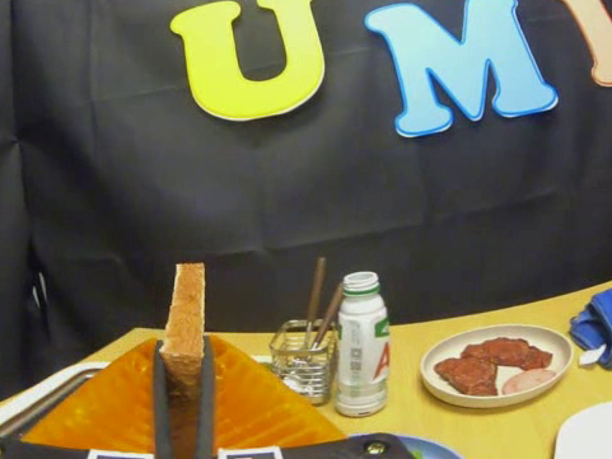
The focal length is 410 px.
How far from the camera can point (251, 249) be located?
77.0 cm

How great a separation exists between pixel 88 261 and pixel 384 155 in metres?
0.670

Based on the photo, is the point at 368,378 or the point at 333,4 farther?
the point at 333,4

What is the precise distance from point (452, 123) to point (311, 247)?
0.368 meters

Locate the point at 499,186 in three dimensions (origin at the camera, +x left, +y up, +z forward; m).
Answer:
(-0.372, 0.073, 0.708)

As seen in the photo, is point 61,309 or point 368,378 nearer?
point 368,378

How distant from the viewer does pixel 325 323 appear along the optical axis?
536 mm

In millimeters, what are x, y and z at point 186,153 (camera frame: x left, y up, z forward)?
(229, 168, 754)

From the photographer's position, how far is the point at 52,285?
84.2 centimetres

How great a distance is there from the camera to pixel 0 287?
712 millimetres

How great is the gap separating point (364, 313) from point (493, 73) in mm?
575

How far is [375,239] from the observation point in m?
0.748

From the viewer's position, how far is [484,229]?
2.377ft

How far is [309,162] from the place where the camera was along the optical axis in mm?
739

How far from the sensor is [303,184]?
0.745 m

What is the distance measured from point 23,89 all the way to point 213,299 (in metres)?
0.706

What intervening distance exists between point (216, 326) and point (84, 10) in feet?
2.884

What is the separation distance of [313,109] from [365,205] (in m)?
0.220

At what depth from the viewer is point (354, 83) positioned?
28.01 inches

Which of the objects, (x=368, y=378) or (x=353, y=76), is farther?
(x=353, y=76)

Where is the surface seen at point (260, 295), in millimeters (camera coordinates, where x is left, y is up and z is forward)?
(83, -147, 784)
